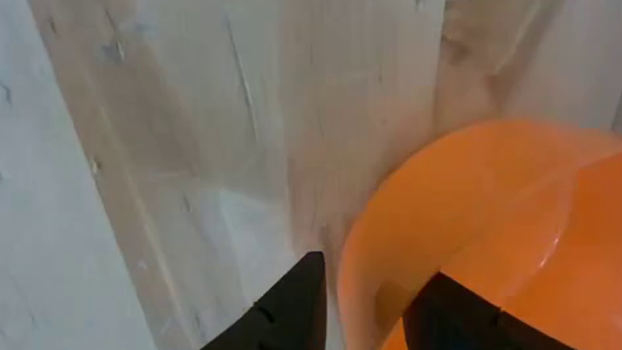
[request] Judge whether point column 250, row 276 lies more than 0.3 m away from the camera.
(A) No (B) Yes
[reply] (A) No
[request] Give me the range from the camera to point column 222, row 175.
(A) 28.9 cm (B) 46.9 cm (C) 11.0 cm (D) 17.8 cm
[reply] (C) 11.0 cm
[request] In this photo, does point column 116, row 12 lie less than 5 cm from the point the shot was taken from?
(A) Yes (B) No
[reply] (B) No
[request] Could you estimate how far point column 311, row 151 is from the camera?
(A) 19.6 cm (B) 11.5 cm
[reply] (B) 11.5 cm
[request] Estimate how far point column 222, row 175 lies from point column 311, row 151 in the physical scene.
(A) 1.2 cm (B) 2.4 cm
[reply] (B) 2.4 cm
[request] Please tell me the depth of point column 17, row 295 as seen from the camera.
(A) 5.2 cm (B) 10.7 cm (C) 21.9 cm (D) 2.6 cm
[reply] (B) 10.7 cm
